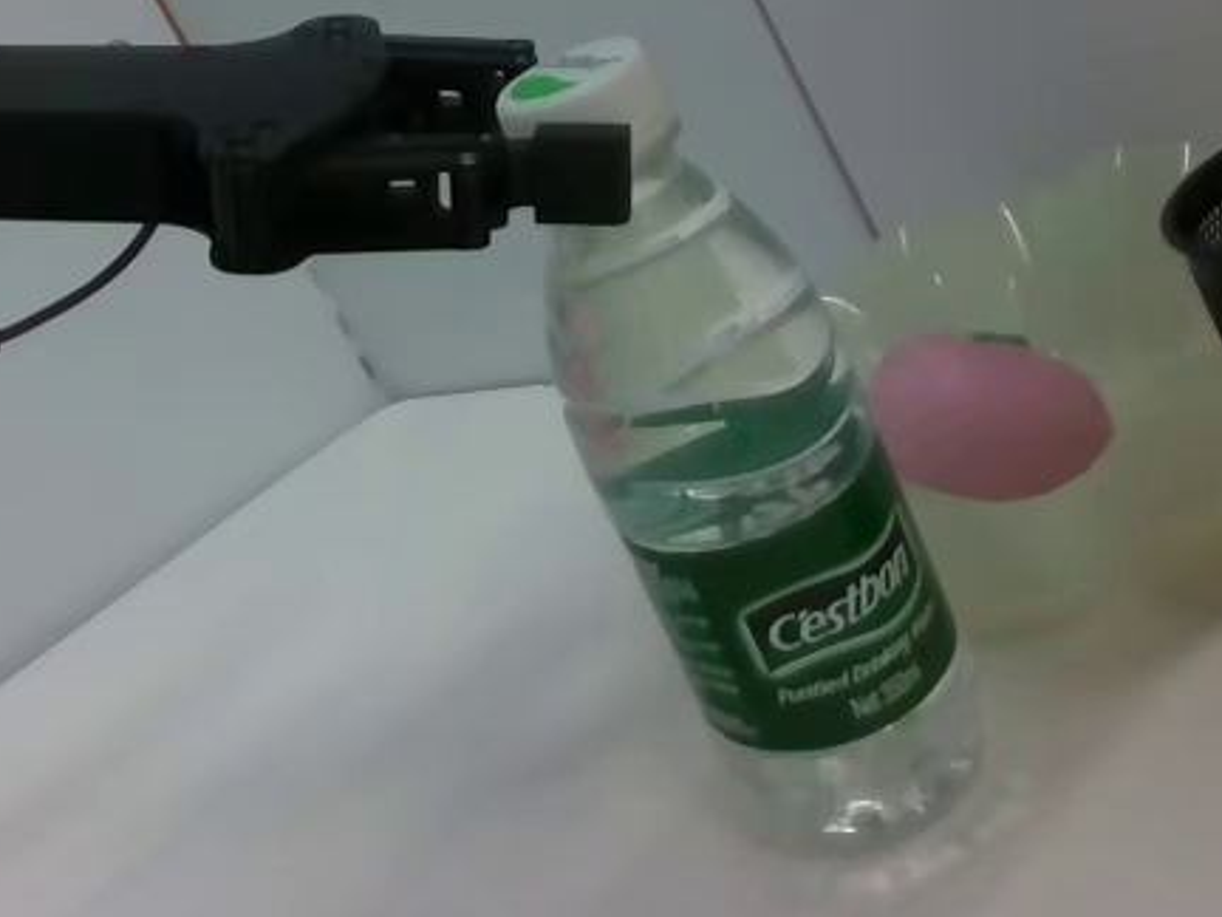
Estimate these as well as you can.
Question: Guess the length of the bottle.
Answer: 0.184 metres

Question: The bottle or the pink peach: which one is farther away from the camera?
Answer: the pink peach

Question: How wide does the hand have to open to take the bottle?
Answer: 0.062 metres

